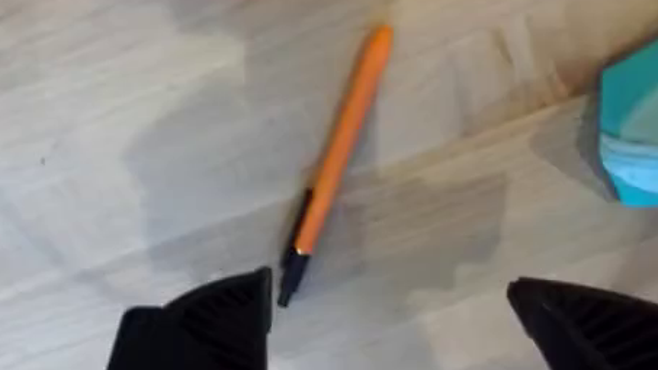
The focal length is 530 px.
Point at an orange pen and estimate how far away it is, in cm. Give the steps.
Location: (375, 52)
Edges: (277, 302), (386, 27)
Span in the image = sqrt((386 - 277)^2 + (302 - 27)^2) = 296 px
Real span ≈ 14.3 cm
Depth = focal length * real span / span in the image = 530 * 14.3 / 296 = 25.6 cm
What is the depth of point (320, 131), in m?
0.259
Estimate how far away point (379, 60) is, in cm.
24.3
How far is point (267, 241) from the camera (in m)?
0.277
